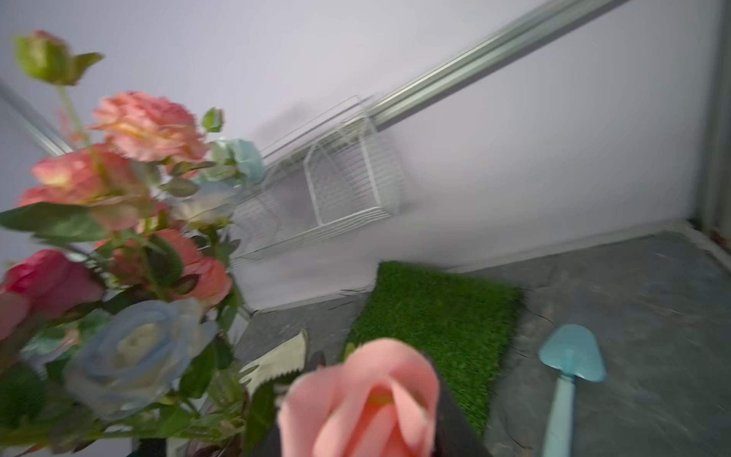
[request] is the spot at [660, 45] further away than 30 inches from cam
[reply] nope
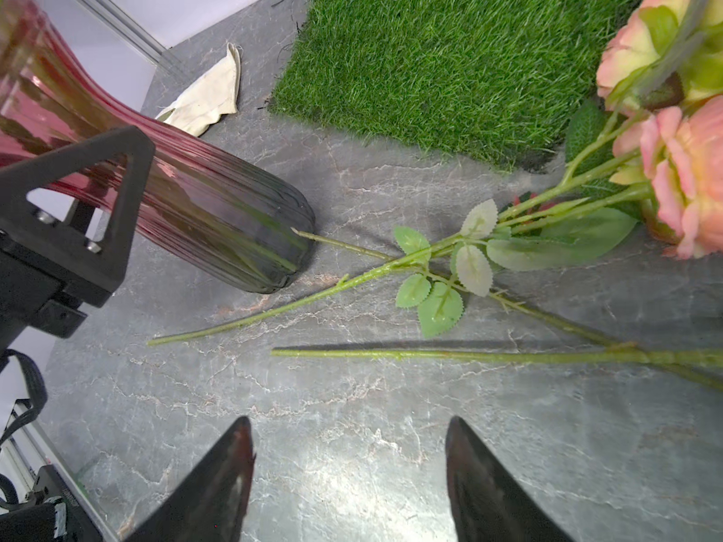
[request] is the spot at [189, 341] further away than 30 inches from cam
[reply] nope
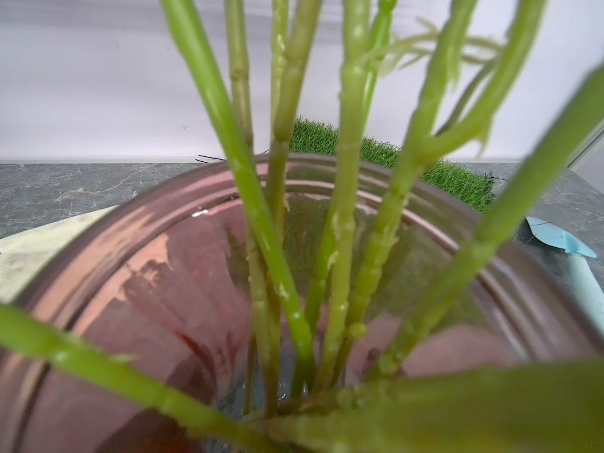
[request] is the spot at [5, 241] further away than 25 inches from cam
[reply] nope
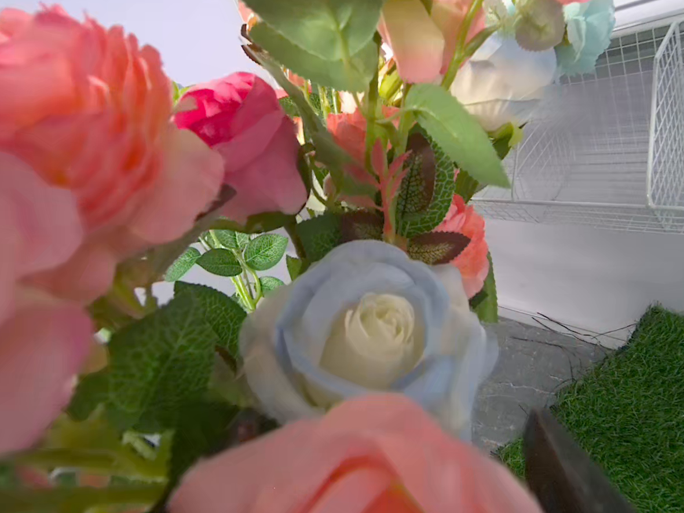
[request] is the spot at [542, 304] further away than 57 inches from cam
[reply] nope
